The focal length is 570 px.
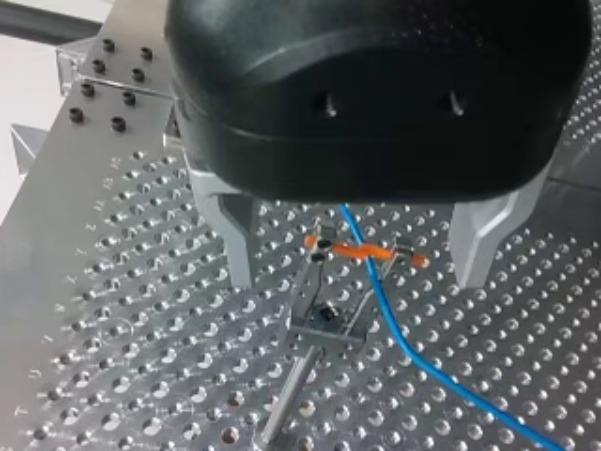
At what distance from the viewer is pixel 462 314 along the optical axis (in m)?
0.381

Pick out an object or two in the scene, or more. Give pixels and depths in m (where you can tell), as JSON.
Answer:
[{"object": "post", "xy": [295, 376], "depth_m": 0.239}, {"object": "orange clip", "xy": [363, 250]}]

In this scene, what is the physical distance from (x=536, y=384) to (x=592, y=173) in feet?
0.811

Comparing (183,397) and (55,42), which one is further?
(55,42)

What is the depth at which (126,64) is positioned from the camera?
0.469 metres

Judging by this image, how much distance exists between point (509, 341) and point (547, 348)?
0.089 feet

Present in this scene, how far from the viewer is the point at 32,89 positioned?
0.486m

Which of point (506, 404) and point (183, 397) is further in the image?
point (506, 404)

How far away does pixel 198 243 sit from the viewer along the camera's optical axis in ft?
1.217

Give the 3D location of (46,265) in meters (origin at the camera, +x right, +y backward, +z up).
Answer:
(-0.148, -0.338, -0.024)

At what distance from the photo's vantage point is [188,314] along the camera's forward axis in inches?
13.24

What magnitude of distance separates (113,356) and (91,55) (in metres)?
0.266

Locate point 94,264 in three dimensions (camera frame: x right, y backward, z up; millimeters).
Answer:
(-123, -345, -23)

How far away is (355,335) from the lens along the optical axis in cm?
20.3

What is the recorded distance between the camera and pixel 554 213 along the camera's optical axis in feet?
1.539

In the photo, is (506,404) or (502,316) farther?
(502,316)

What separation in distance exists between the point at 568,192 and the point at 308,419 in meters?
0.321

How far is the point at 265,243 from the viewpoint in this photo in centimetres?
38.3
